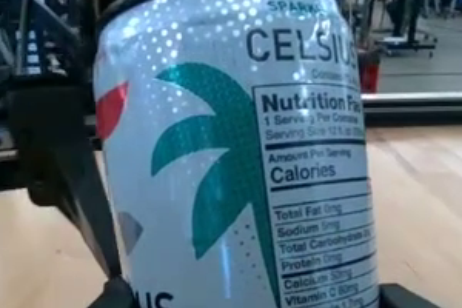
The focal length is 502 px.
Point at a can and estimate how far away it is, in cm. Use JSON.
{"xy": [237, 247], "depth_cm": 8.4}
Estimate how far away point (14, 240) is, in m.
0.394
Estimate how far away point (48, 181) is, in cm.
21.1
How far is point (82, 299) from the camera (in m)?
0.322
